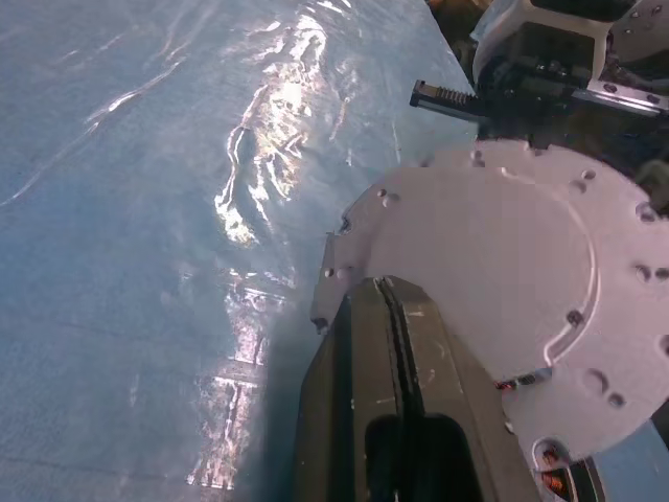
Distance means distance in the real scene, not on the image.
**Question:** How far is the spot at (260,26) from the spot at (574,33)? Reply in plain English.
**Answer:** The actual distance between the spot at (260,26) and the spot at (574,33) is close to 27.1 cm.

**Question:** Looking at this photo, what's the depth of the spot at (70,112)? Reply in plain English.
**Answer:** Measured from the camera, the spot at (70,112) is 19.7 cm away.

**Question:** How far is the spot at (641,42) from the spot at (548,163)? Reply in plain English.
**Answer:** Straight-line distance, the spot at (641,42) to the spot at (548,163): 16.9 cm.

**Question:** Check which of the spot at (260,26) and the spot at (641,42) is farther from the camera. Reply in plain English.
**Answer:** Comparing the spot at (641,42) and the spot at (260,26), the more distant object is the spot at (260,26).

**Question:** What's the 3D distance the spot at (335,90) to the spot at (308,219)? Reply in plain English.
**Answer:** Going straight from the spot at (335,90) to the spot at (308,219) covers 16.1 cm.

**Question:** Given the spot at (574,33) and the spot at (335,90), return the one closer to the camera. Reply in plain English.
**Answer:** Depth-wise, of the spot at (574,33) and the spot at (335,90), the nearer is the spot at (574,33).

